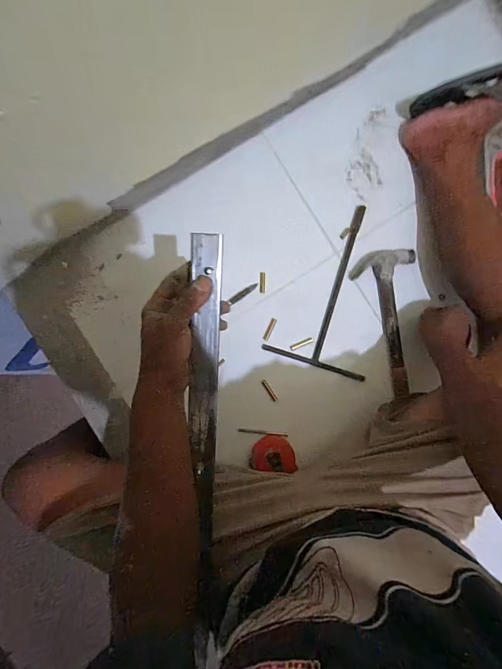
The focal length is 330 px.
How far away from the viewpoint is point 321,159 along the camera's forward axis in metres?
0.619

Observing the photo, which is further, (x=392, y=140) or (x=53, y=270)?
(x=392, y=140)

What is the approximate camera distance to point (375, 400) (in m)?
0.599

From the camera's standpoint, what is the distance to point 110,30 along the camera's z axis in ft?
1.444

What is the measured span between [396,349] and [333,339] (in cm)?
11.8

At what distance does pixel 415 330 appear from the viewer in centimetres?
59.0

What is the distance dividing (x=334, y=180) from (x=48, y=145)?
0.462 m

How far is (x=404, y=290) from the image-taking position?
24.20 inches

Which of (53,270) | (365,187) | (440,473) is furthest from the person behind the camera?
(365,187)

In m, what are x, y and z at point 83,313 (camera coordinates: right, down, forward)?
(-0.289, -0.036, 0.574)

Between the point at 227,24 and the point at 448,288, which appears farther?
the point at 448,288

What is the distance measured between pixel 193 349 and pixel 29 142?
34.9 cm

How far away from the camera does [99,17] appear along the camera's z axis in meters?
0.428

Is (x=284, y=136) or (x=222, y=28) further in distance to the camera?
(x=284, y=136)

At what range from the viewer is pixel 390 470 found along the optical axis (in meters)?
0.479

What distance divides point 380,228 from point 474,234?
15.4 cm

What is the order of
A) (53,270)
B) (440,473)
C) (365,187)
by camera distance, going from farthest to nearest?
1. (365,187)
2. (53,270)
3. (440,473)

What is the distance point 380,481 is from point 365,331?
0.256 m

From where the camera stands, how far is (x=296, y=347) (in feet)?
1.983

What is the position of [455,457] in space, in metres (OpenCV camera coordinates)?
(0.265, 0.160, 0.433)

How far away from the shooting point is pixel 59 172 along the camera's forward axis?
0.468 metres

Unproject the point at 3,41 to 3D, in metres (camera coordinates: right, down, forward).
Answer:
(-0.282, -0.334, 0.379)

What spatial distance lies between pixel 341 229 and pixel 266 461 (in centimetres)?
43.7
